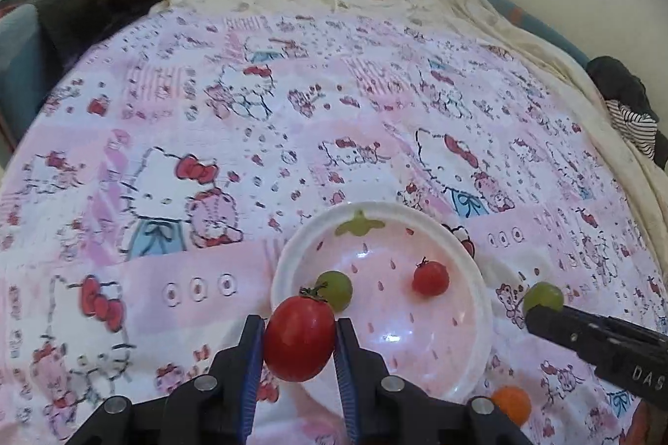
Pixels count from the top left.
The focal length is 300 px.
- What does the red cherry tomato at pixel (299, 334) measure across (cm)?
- 2.7 cm
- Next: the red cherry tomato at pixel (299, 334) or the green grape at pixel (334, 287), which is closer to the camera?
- The red cherry tomato
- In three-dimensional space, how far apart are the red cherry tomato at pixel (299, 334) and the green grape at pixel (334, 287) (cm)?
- 12.7 cm
